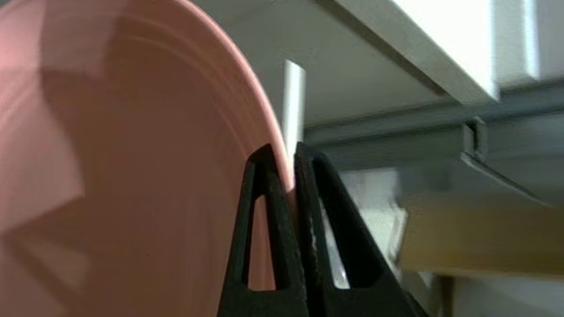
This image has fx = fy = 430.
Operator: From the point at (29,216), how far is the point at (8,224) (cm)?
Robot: That's roughly 1.1 centimeters.
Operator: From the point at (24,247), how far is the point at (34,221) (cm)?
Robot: That's roughly 1.3 centimeters.
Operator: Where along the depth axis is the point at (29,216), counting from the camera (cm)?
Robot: That's 19.5 centimeters.
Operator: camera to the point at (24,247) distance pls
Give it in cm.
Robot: 19.4 centimeters or so.
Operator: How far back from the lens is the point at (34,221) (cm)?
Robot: 19.5 centimeters, roughly.
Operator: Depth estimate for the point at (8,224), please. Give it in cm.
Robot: 19.4 centimeters, roughly.
